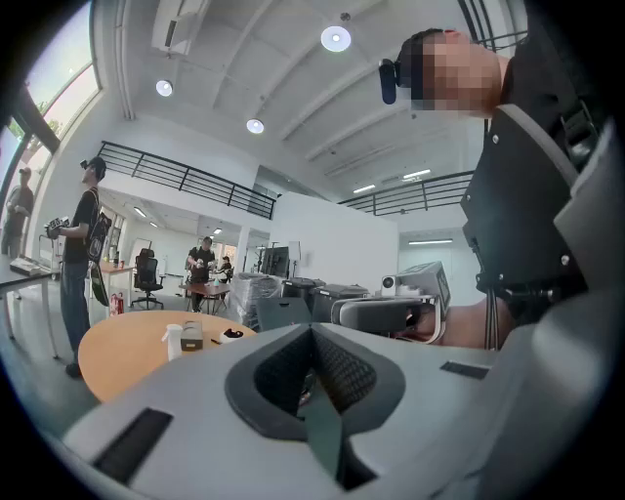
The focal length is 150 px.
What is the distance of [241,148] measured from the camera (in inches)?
236.06

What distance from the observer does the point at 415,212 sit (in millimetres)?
4271

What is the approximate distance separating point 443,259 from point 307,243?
16.150 feet

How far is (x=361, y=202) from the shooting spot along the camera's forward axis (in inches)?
238.92

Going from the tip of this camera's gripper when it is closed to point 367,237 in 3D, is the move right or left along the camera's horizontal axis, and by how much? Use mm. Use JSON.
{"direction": "right", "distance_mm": 1252}

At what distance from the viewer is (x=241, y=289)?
7.223 ft

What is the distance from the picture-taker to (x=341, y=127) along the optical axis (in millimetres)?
5608

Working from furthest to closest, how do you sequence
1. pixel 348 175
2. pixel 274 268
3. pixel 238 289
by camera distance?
pixel 348 175 → pixel 274 268 → pixel 238 289

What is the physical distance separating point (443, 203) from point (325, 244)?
414.0cm

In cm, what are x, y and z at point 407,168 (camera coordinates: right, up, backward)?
(549.8, 455.3, -702.9)

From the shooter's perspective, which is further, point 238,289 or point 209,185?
point 209,185

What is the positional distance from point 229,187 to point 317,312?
20.301 feet

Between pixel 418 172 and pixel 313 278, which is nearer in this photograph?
pixel 313 278

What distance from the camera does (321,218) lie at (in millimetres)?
4426

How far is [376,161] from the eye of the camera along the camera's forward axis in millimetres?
7227

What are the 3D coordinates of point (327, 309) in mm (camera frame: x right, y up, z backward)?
(241, -990, -2230)

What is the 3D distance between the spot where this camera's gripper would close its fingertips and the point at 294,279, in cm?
312.8

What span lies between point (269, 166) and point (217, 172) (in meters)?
2.645

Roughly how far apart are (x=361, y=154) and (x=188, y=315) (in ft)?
29.616

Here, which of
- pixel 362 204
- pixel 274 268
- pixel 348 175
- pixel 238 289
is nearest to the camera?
pixel 238 289

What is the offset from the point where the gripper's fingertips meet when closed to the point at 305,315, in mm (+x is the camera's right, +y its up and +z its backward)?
(-104, -850, -1708)

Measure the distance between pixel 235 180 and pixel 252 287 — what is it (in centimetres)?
596.7

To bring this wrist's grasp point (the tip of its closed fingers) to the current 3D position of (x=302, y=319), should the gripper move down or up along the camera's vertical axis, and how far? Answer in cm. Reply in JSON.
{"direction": "down", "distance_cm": 86.8}

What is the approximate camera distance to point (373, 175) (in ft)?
27.299

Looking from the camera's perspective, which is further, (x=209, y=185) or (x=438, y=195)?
(x=209, y=185)

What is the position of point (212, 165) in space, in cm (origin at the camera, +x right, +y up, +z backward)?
(-439.0, 358.8, -523.3)

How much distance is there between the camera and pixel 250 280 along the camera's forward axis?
2141mm
